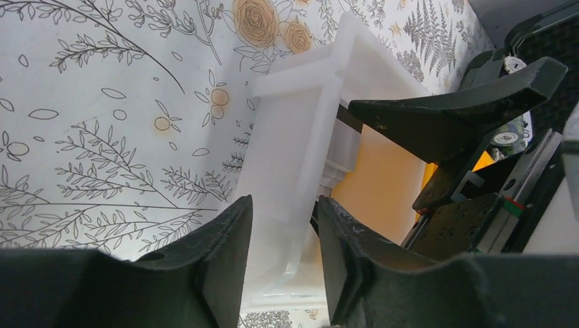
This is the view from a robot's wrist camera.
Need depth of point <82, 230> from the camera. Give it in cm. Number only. 15.0
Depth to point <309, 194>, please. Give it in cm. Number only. 14.5
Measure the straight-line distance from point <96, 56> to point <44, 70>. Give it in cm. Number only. 2.3
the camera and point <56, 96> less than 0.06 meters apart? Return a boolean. false
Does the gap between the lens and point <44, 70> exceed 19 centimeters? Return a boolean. false
